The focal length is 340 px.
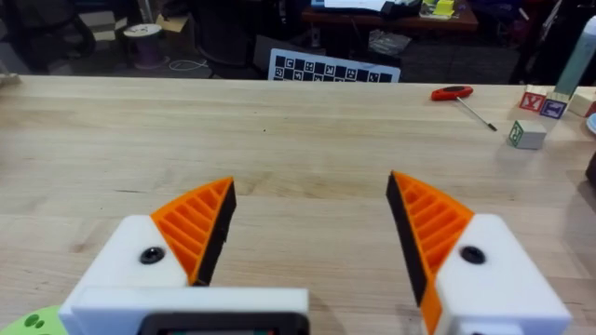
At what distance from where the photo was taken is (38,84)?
0.655 meters

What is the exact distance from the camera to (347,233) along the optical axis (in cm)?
36.2

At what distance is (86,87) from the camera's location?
25.12 inches

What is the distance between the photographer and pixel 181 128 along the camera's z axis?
523mm

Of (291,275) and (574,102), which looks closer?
(291,275)

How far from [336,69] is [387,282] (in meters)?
1.342

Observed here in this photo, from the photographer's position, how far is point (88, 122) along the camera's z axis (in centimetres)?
54.1

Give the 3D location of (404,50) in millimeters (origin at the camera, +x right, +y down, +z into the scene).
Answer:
(947, -1037, 3144)

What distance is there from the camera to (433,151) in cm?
47.3

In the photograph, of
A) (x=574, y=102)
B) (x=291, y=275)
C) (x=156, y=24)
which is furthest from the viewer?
(x=156, y=24)

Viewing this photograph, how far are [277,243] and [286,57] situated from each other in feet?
4.621

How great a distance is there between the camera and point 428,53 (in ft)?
10.117

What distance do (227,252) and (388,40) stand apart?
3093mm

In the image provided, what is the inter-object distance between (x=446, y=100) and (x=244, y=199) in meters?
0.395

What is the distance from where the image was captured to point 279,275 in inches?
12.72

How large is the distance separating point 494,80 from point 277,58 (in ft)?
6.223

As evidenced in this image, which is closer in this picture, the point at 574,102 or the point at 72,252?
the point at 72,252

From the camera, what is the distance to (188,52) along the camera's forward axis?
3112mm

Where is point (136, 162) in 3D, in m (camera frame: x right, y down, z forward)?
(-0.223, 0.000, 0.460)

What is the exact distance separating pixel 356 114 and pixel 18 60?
66.31 inches

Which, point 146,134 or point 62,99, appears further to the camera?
point 62,99

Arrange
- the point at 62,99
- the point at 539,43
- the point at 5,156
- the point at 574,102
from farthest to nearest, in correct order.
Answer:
the point at 539,43, the point at 62,99, the point at 574,102, the point at 5,156

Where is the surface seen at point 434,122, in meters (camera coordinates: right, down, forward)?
(0.206, -0.063, 0.531)
